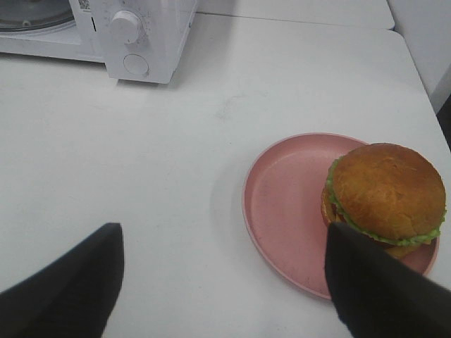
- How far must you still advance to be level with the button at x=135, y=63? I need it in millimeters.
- 414 millimeters
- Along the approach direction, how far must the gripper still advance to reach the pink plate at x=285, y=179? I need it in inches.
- 11.0 inches
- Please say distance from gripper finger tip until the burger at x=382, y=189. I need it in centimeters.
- 23.3 centimeters
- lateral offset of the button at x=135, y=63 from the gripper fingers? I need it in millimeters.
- 119 millimeters left
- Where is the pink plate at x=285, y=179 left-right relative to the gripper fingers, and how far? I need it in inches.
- 3.1 inches right
